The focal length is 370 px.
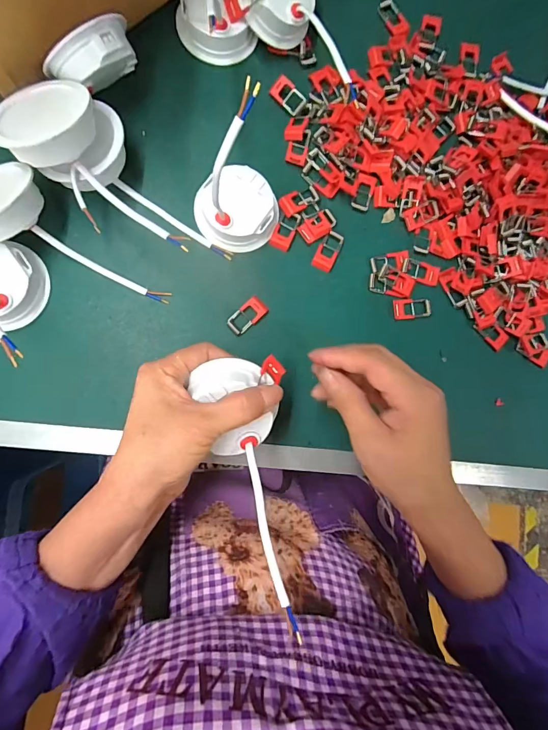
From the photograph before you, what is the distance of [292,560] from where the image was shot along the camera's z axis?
29.3 centimetres

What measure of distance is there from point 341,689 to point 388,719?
0.087ft

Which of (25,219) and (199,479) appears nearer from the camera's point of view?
(25,219)

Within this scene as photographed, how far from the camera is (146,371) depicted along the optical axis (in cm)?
24.4

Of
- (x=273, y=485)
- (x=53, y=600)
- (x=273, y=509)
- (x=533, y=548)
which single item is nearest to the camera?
(x=53, y=600)

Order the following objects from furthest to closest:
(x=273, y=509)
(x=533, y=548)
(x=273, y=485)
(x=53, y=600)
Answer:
(x=533, y=548)
(x=273, y=485)
(x=273, y=509)
(x=53, y=600)

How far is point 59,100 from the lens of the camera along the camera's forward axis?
264 millimetres

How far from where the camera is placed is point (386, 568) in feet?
1.123

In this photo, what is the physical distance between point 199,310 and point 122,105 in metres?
0.187

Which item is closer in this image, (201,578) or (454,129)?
(201,578)

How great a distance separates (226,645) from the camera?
8.45 inches

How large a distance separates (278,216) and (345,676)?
0.337m

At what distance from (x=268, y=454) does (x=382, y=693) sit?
169 mm

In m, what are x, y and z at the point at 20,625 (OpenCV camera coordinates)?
(-0.144, 0.148, 0.213)

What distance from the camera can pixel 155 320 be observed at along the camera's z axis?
1.042ft

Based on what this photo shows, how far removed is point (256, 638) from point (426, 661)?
113 mm

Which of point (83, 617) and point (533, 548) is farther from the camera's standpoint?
point (533, 548)

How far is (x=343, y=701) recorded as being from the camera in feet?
0.663

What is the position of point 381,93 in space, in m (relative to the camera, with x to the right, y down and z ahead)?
(0.099, -0.250, 0.345)

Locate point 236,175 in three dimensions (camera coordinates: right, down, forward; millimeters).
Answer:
(-31, -157, 310)

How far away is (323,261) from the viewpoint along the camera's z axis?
335mm

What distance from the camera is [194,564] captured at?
292 millimetres

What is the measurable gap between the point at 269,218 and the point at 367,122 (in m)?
0.133
